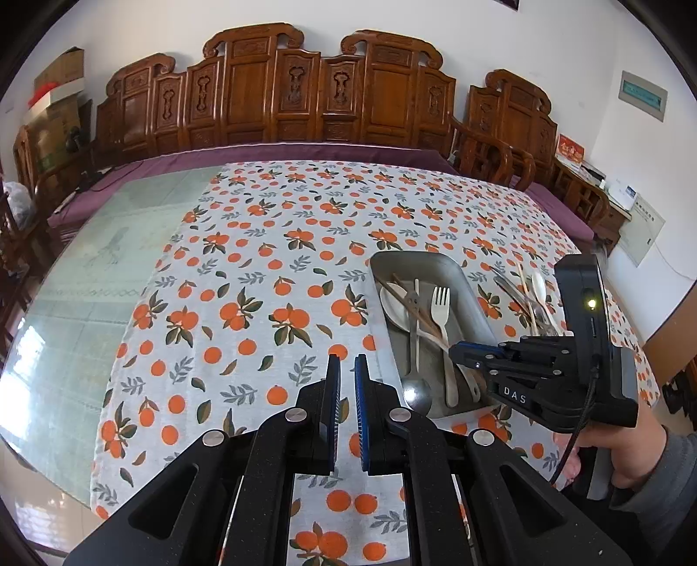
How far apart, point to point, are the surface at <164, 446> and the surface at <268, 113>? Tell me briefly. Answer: Roughly 137.4 centimetres in a straight line.
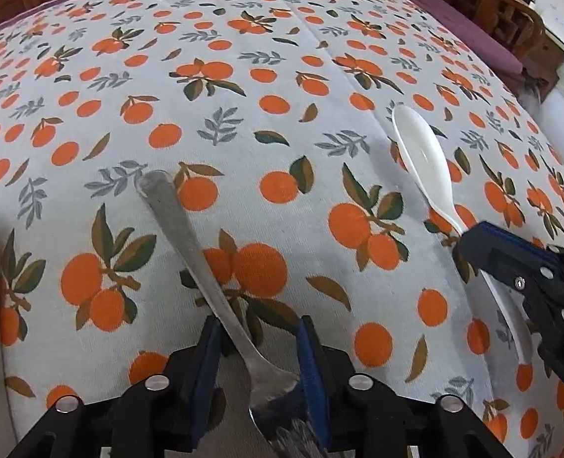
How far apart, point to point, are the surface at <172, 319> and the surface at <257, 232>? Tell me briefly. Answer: Roughly 5.9 centimetres in a straight line.
